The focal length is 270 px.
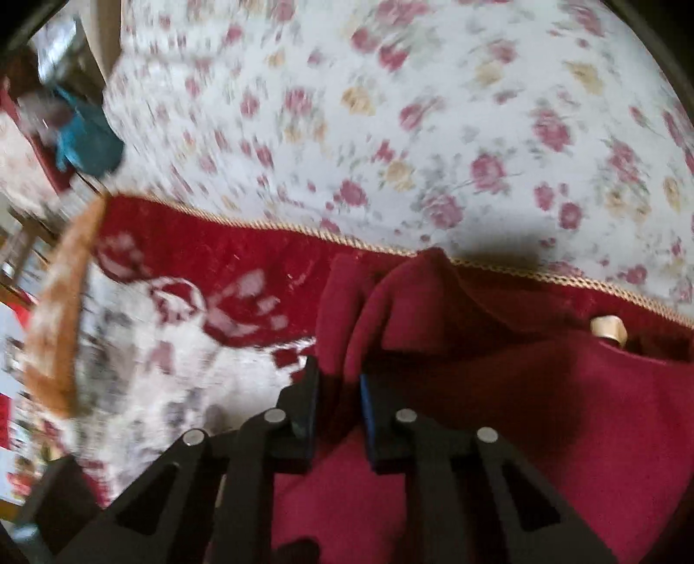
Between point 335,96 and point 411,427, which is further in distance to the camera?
point 335,96

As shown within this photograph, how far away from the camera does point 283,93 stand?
0.181 meters

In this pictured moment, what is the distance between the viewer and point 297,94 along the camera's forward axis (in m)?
0.175

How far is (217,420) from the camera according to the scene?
0.180 meters

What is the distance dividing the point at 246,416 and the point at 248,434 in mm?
122

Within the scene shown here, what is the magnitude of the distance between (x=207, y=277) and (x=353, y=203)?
0.193 metres

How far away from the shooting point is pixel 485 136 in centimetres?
12.8

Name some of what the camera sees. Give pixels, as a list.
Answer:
- red garment (498, 390)
- small cream toggle (607, 329)

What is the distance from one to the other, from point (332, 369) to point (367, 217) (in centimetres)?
15.0

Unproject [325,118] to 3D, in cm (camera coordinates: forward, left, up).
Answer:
(17.6, 0.8, 14.1)

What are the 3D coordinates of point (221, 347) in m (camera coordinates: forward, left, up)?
(0.216, 0.100, -0.045)

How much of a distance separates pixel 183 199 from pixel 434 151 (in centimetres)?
35.2

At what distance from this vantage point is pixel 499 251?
6.88 inches

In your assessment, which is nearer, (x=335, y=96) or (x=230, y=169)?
(x=335, y=96)

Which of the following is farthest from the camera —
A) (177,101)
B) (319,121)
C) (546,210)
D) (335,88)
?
(177,101)

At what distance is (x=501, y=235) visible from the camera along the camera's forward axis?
6.50 inches

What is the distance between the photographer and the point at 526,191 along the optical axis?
133 mm

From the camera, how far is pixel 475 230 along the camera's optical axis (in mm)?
175
